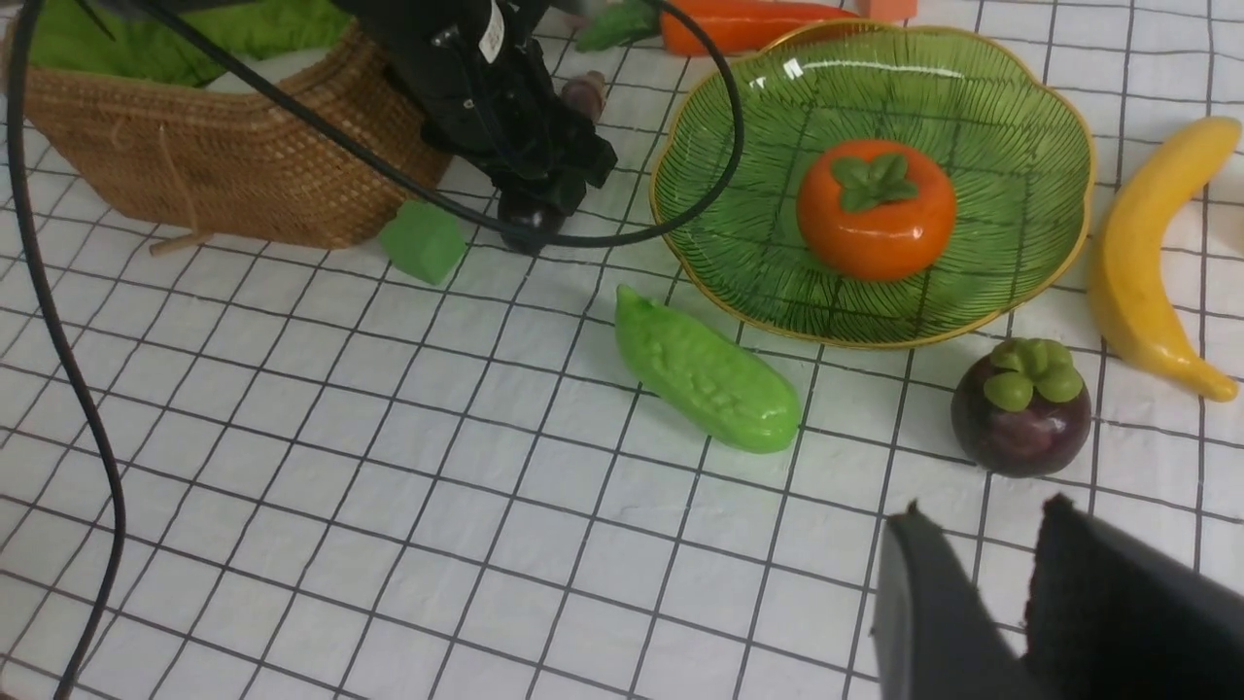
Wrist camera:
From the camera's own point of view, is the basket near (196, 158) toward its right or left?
left

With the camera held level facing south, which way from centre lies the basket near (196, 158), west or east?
east

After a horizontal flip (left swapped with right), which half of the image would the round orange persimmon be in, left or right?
left

